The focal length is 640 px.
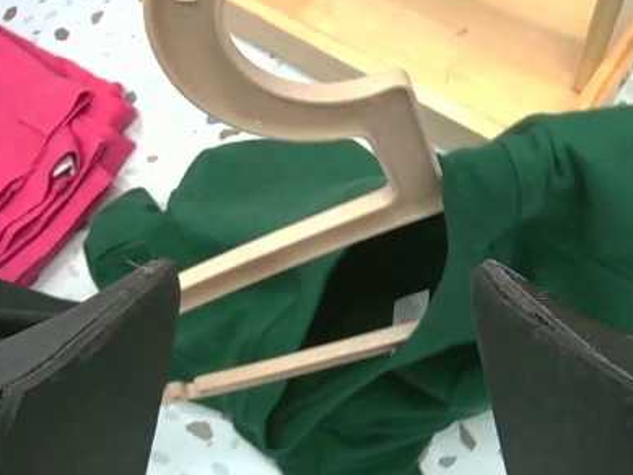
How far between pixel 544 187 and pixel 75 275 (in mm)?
436

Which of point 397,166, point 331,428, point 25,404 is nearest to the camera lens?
point 25,404

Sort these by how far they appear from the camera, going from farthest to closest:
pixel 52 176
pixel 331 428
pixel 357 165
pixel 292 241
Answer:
pixel 52 176 > pixel 357 165 > pixel 331 428 > pixel 292 241

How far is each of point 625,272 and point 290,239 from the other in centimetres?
10.3

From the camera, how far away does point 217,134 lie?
0.555 meters

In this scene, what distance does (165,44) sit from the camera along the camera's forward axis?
0.135 meters

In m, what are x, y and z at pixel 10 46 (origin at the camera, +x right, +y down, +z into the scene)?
(-0.280, -0.175, 0.577)

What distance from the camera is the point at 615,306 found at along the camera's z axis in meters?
0.204

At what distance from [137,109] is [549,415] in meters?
0.540

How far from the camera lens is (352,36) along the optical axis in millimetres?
558

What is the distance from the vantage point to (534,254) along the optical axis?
0.206 m

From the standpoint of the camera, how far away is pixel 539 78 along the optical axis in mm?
508

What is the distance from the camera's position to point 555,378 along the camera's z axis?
0.097 m

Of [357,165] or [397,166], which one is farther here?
[357,165]

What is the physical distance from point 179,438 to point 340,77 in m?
0.303

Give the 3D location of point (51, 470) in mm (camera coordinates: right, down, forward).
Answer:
(-35, 31, 87)

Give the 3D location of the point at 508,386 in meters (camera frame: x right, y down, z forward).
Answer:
(0.036, 0.028, 0.122)

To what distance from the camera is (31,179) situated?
0.530 metres

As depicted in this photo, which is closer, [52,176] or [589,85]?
[589,85]

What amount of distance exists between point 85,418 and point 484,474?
0.375m

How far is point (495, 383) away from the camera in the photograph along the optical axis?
0.432ft

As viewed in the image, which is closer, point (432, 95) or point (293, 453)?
point (293, 453)
